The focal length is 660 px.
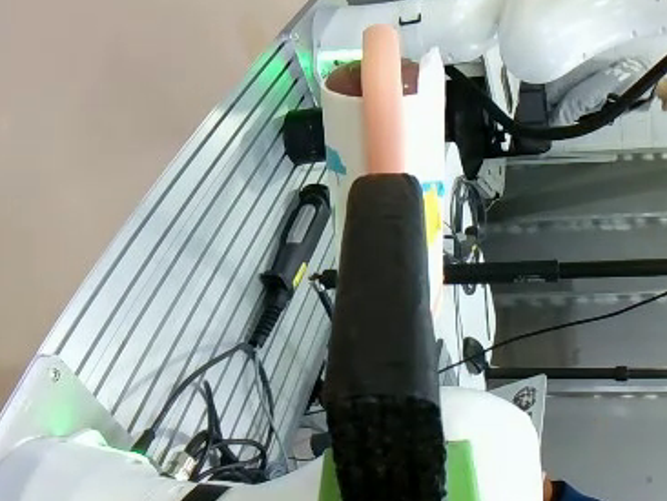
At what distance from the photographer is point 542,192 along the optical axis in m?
4.202

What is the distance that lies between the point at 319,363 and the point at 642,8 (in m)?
0.702

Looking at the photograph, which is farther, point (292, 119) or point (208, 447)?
point (292, 119)

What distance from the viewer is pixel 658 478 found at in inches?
102.31

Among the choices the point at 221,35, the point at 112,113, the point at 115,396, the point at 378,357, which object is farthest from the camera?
the point at 115,396

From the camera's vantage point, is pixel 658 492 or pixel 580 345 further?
pixel 580 345

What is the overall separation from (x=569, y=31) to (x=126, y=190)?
25.86 inches

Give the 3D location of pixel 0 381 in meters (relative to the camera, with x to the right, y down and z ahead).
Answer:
(-0.183, 0.067, 0.323)

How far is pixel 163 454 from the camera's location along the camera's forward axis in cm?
63.8

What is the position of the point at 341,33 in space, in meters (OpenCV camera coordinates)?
(0.008, -0.335, 0.981)

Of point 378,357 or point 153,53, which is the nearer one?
point 378,357

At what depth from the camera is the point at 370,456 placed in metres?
0.109

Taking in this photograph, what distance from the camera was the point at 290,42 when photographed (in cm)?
96.3

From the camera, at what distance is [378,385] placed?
4.08 inches

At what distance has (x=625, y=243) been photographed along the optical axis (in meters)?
3.647

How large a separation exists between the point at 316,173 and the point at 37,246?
66.5 centimetres

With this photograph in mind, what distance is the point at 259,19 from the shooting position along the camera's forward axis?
59.2cm

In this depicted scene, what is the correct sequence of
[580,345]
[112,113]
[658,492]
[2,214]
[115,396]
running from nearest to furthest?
[2,214], [112,113], [115,396], [658,492], [580,345]

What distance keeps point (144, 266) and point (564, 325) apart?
3103 millimetres

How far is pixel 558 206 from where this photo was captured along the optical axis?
4.062m

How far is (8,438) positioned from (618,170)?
429.1cm

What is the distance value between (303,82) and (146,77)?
1.865 ft

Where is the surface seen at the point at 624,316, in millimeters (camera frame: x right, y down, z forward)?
(1565, 335, 3294)
